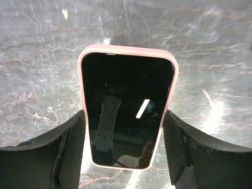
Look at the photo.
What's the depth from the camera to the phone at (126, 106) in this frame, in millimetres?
around 136 millimetres
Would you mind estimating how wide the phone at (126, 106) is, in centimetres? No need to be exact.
around 8 centimetres
